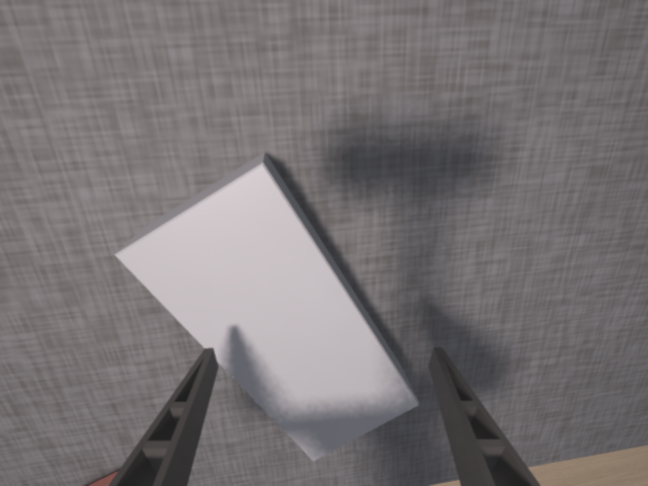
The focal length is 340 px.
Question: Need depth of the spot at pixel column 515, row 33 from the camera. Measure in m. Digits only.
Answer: 0.159

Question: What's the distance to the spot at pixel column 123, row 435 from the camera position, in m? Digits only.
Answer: 0.217

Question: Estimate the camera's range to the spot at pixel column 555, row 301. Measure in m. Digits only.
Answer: 0.225

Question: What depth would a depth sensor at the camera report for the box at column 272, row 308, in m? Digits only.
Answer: 0.158

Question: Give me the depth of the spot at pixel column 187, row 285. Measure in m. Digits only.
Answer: 0.147

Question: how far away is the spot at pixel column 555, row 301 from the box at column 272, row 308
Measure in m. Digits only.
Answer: 0.188

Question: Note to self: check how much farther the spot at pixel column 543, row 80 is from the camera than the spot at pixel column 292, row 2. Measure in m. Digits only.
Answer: 0.027

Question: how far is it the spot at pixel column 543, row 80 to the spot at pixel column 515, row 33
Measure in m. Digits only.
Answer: 0.027

